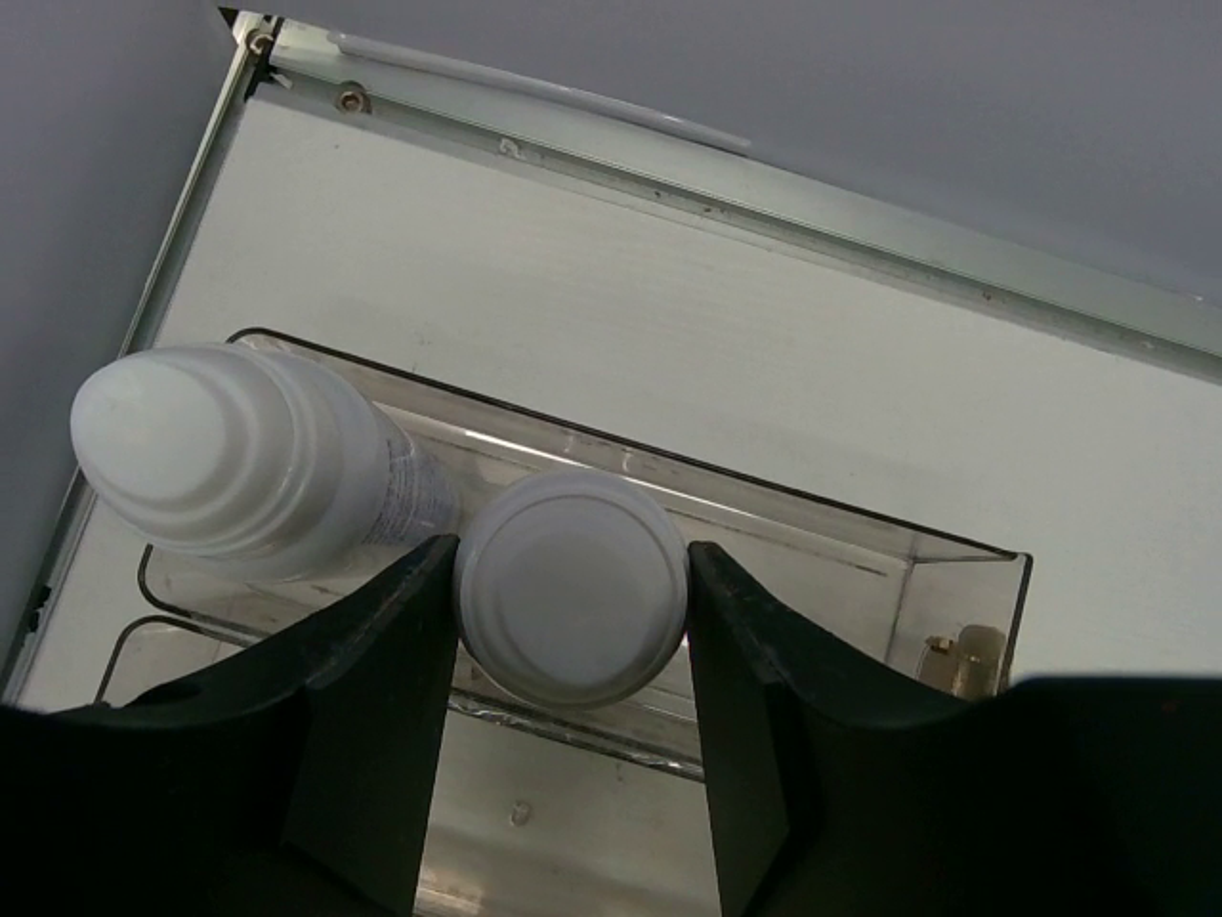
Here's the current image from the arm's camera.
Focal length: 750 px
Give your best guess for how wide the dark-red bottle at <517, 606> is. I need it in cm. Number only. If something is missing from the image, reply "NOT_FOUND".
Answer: NOT_FOUND
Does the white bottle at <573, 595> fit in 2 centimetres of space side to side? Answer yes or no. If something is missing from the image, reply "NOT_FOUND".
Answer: No.
